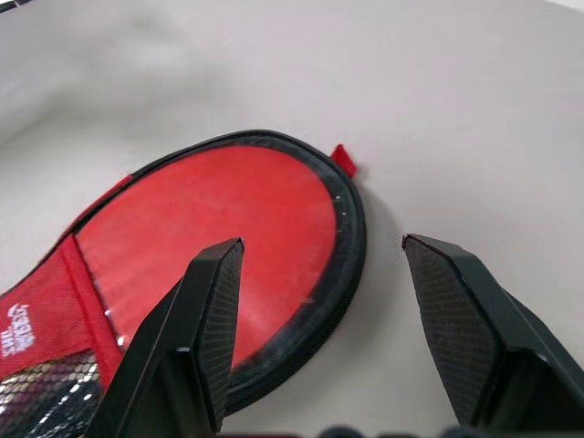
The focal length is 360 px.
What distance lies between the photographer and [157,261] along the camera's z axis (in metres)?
0.20

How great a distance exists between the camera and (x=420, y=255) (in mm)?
94

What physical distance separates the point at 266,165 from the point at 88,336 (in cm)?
13.5

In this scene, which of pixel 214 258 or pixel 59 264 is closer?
pixel 214 258

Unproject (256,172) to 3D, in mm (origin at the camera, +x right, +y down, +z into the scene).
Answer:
(-18, -30, 224)

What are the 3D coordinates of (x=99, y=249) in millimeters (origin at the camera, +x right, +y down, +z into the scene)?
(-110, 17, 211)

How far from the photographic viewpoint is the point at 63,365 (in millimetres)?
171

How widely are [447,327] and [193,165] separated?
0.20 meters

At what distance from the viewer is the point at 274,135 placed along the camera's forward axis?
0.803 ft

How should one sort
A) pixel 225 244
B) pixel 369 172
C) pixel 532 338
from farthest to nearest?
pixel 369 172
pixel 225 244
pixel 532 338

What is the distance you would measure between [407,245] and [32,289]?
8.02 inches

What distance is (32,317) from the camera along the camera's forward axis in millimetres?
189

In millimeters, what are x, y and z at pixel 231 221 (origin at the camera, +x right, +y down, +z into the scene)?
(-31, 0, 207)

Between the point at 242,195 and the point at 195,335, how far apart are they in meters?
0.16

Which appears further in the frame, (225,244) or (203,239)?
(203,239)

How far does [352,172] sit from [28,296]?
0.665 feet

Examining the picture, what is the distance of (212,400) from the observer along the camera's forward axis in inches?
2.66

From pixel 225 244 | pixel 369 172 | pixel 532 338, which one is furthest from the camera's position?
pixel 369 172

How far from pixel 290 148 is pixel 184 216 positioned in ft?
0.26

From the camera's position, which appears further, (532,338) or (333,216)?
(333,216)

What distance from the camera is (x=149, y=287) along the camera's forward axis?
0.633ft

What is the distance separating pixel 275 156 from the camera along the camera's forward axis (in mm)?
229

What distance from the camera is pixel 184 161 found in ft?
0.79
